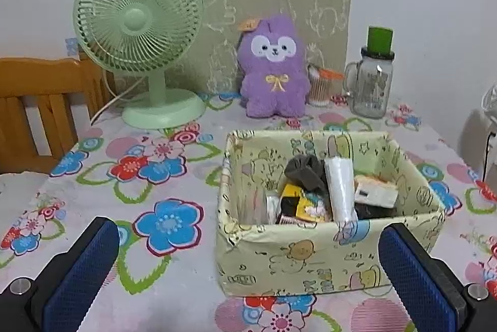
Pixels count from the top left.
Compared with the green desk fan, is the purple plush toy further right or left in the photo? right
To reach the white roll, does the green desk fan need to go left or right, judging by the image? right
Measured against the yellow-green patterned storage box at (326,259), does the green desk fan sit left or right in the frame? left
Against the purple plush toy, is the yellow-green patterned storage box at (326,259) nearer to or farther from the camera? Reply closer or farther. closer
With an aperture of 6.1 cm, is the gripper wide enough for the purple plush toy? Reply YES or NO. NO
Up or down: where is the yellow-green patterned storage box at (326,259) in the image relative to the purple plush toy? down
In camera depth, does carrying the purple plush toy to the white roll take it farther from the lens or closer to the lens? closer
Which direction in the image, down or up, should the purple plush toy be moved toward the white roll? down
